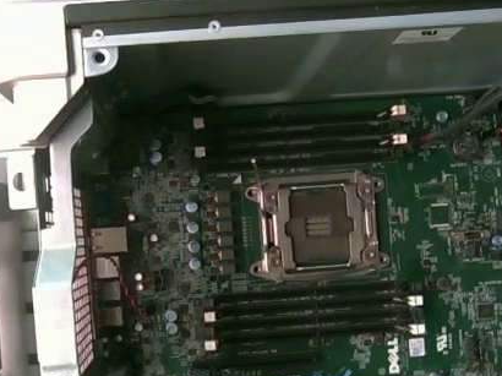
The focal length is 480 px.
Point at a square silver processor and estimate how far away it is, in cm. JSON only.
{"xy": [317, 216], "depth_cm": 35.2}
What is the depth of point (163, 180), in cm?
35.4
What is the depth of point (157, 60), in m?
0.25
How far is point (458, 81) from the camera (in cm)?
33.4
